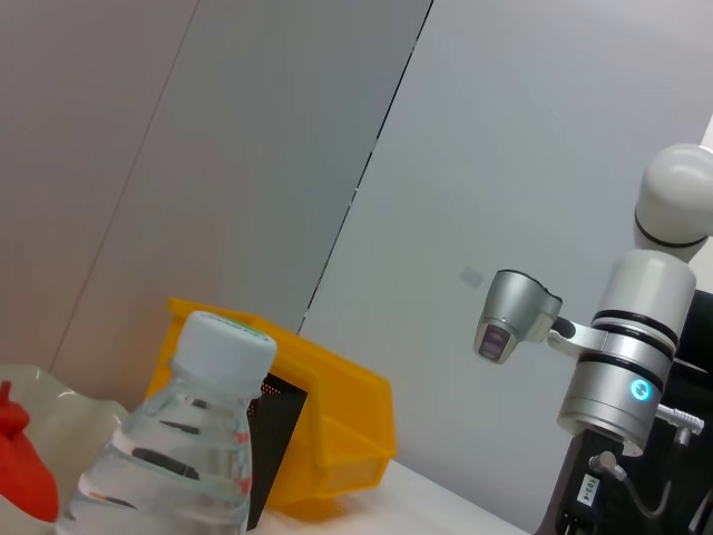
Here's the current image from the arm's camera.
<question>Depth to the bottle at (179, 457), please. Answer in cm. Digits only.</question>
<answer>21.7</answer>
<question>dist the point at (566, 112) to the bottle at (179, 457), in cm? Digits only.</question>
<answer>79.4</answer>
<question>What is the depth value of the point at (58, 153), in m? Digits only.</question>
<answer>0.531</answer>
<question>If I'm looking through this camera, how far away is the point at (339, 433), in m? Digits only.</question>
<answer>0.660</answer>
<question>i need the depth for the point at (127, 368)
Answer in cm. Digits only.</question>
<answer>68.1</answer>
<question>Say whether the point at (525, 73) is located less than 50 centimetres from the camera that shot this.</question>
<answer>No.</answer>
